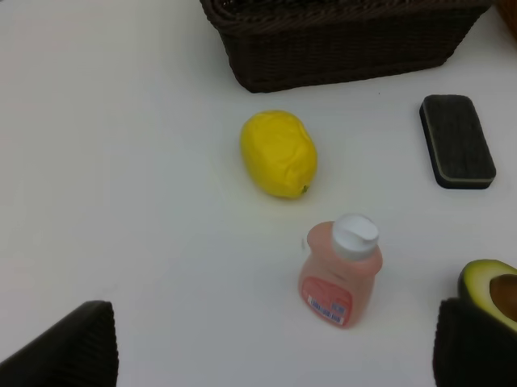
estimated width of the eraser at [456, 141] = 5 centimetres.
closer to camera (the pink bottle at [340, 271] vs the eraser at [456, 141]) = The pink bottle.
